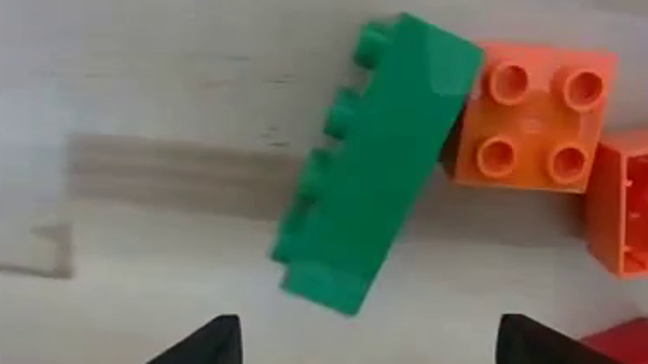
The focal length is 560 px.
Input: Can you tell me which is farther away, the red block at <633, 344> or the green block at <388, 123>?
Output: The red block is the more distant one.
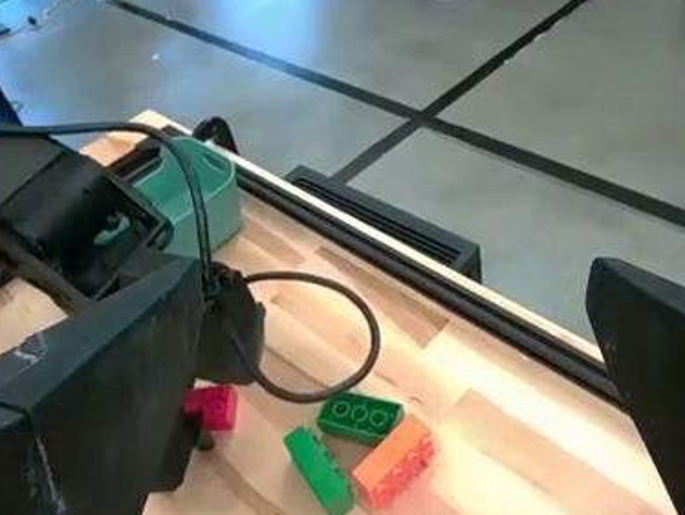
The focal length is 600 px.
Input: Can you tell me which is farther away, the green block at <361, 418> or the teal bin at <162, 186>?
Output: The teal bin is the more distant one.
